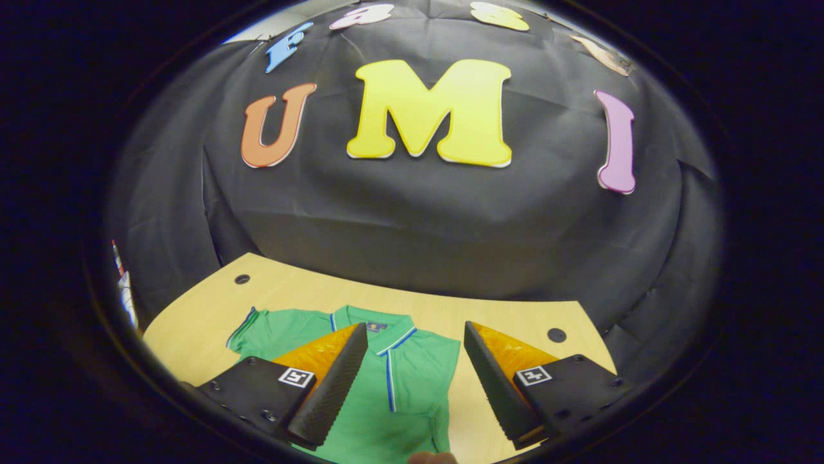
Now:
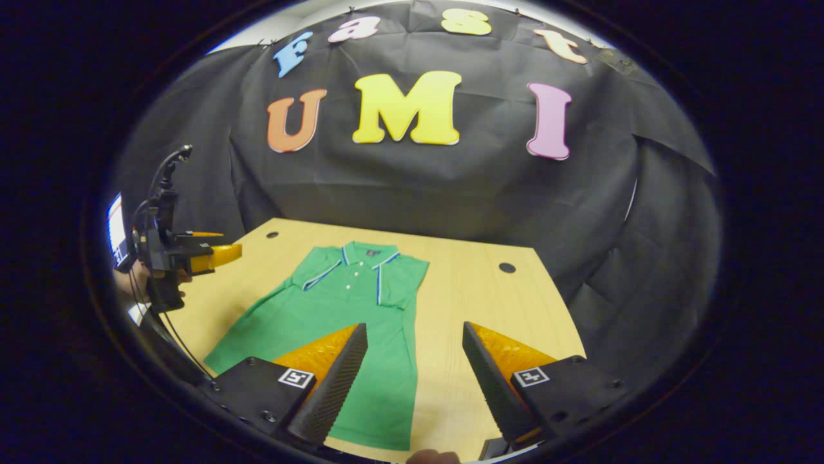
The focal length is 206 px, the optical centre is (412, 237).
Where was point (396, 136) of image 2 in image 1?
[415, 150]
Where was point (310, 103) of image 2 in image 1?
[294, 101]
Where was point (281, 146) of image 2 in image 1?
[255, 160]
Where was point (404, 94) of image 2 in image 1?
[428, 87]
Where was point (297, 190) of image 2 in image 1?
[274, 221]
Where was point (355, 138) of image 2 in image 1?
[351, 150]
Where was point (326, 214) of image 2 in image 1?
[311, 258]
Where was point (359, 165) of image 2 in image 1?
[356, 193]
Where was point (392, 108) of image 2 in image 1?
[409, 106]
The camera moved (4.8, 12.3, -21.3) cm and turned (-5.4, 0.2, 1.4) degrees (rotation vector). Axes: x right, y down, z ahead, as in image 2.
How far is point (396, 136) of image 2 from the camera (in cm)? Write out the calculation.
Same point in image 1: (415, 150)
Lens distortion: too large to triangulate
Depth by eye ≈ 57.0 cm
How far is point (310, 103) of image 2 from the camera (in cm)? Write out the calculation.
Same point in image 1: (294, 101)
Lens distortion: too large to triangulate
Depth by eye ≈ 53.6 cm
